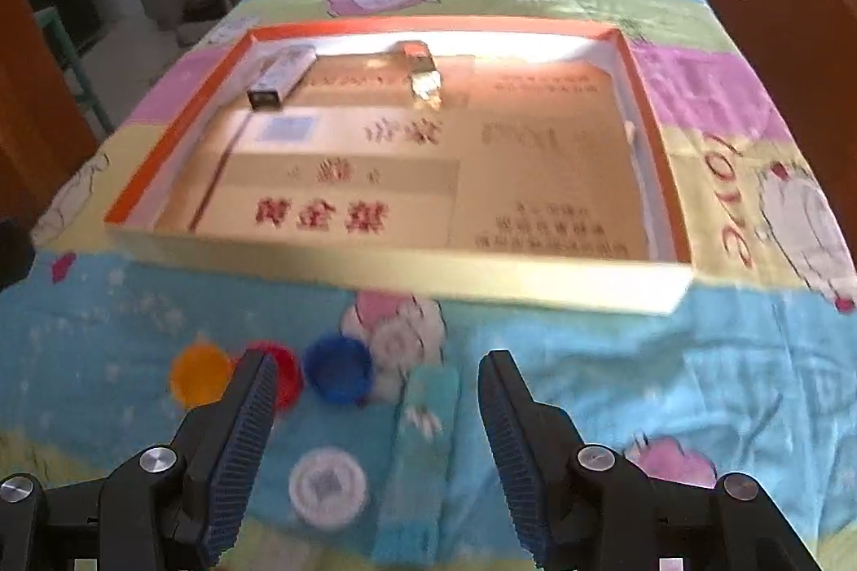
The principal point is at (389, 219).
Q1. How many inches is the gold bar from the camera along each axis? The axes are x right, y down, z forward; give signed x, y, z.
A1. (1.1, -4.4, 12.8)

